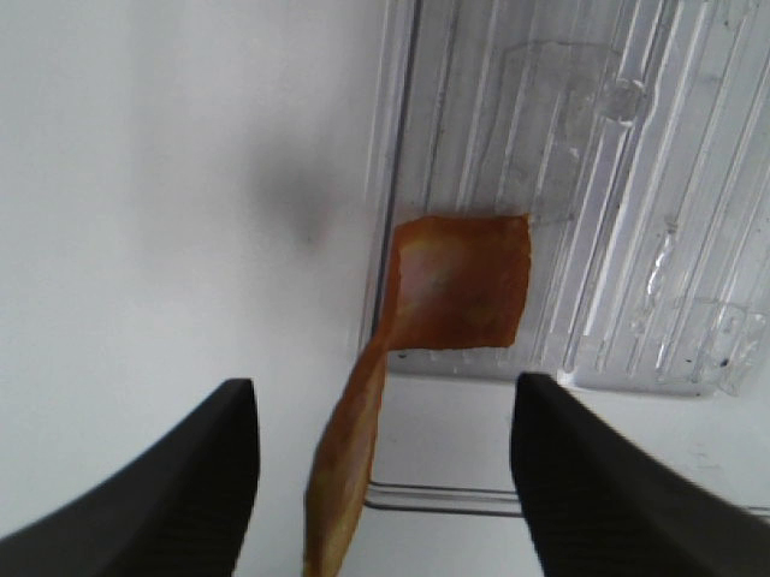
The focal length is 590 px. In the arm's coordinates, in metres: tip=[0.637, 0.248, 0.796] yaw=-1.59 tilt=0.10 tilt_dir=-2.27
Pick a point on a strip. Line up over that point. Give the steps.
Strip: at (457, 283)
Where the gripper would land: (363, 277)
Offset right in the picture ≈ 0.028 m
Offset up in the picture ≈ 0.001 m
Picture right, in the arm's axes = (cos(yaw), sin(yaw)) = (cos(-1.59), sin(-1.59)) = (-0.019, -1.000)
Picture up, in the arm's axes = (-sin(yaw), cos(yaw)) = (1.000, -0.019)
Move = offset right × picture right + offset up × picture up = 0.028 × (-0.019, -1.000) + 0.001 × (1.000, -0.019) = (0.000, -0.028) m
Target = tip + move = (0.637, 0.248) + (0.000, -0.028) = (0.637, 0.220) m
Distance to move = √(0.000² + (-0.028)²) = 0.028 m
Lined up already (within 0.02 m)? 0.028 ≥ 0.02, so no
